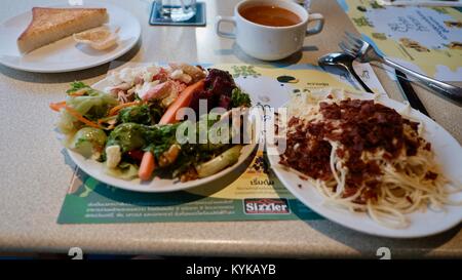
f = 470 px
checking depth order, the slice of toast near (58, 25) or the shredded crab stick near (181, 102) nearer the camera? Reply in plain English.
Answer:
The shredded crab stick.
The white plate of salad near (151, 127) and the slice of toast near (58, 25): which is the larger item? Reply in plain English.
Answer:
The white plate of salad.
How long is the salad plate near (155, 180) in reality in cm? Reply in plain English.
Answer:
Roughly 21.4 centimetres.
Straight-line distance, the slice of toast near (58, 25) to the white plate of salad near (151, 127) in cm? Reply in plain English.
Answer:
approx 30.4 centimetres
